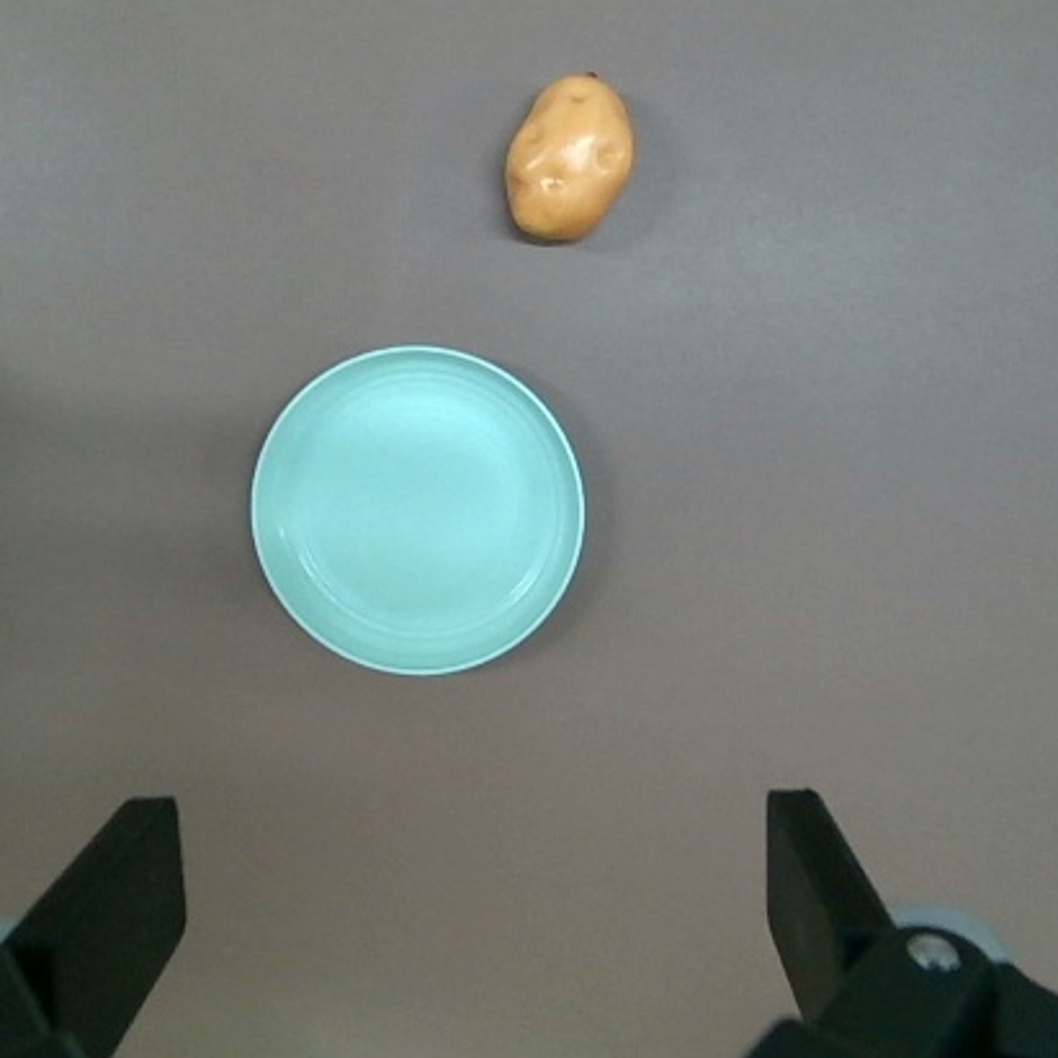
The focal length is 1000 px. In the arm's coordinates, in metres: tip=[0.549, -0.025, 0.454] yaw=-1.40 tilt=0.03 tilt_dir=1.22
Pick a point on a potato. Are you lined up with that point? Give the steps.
Potato: at (572, 145)
Where the gripper would land: (555, 452)
Offset right in the picture ≈ 0.014 m
Offset up in the picture ≈ 0.170 m
Picture right, in the arm's axes = (cos(yaw), sin(yaw)) = (cos(-1.40), sin(-1.40)) = (0.170, -0.985)
Picture up, in the arm's axes = (-sin(yaw), cos(yaw)) = (0.985, 0.170)
Move = offset right × picture right + offset up × picture up = 0.014 × (0.170, -0.985) + 0.170 × (0.985, 0.170) = (0.170, 0.015) m
Target = tip + move = (0.549, -0.025) + (0.170, 0.015) = (0.719, -0.010) m
Distance to move = √(0.170² + 0.015²) = 0.171 m
Lined up (within 0.02 m)? 0.171 ≥ 0.02, so no
